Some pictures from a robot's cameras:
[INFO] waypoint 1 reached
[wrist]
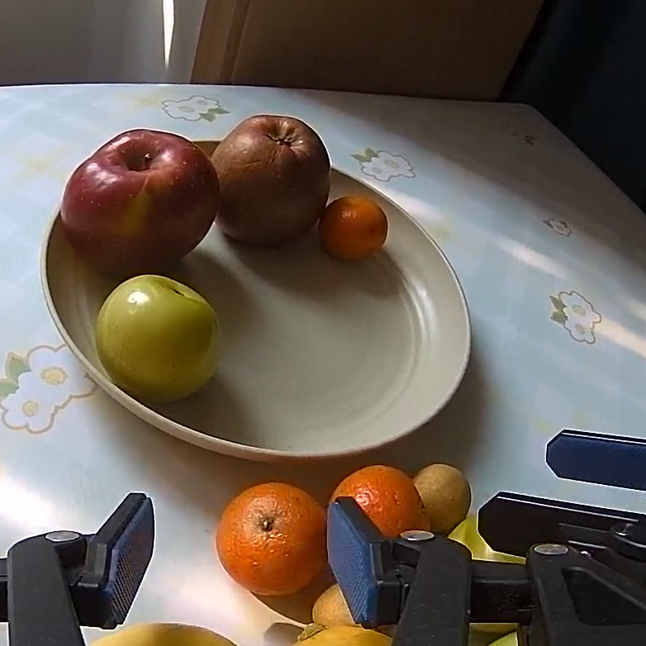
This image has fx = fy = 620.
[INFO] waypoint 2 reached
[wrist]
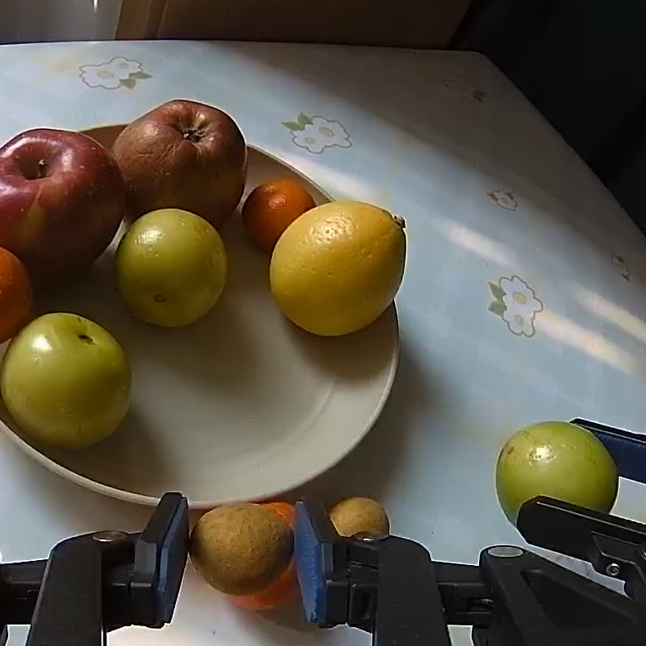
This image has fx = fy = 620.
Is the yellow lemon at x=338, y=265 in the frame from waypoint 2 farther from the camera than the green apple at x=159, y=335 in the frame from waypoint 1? Yes.
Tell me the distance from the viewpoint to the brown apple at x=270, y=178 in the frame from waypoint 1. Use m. 0.275
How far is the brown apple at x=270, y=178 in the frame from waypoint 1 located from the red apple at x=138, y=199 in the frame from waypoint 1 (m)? 0.069
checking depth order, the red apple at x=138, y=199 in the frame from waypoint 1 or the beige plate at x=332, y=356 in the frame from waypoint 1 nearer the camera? red apple
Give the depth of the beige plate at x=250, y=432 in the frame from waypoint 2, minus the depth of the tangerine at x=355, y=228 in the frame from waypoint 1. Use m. -0.048
